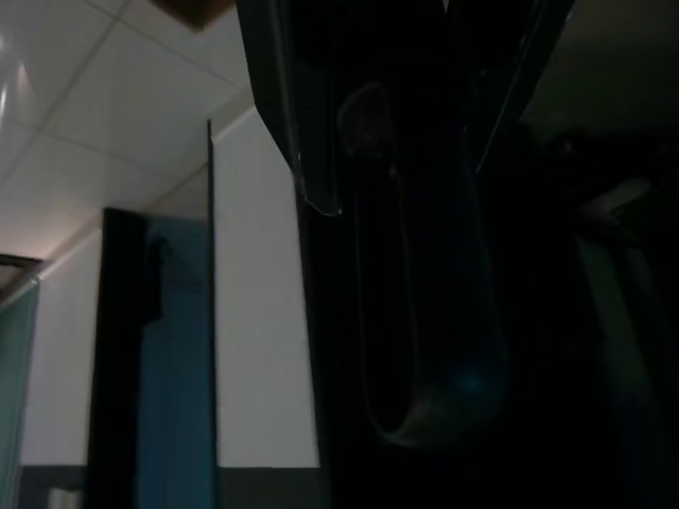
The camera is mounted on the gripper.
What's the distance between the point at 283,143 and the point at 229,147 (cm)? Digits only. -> 93
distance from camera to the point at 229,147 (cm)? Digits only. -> 94
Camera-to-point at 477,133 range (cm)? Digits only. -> 7
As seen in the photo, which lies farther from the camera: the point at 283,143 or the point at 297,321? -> point at 297,321
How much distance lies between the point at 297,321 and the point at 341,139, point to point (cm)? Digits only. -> 68
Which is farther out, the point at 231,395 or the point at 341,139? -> point at 231,395
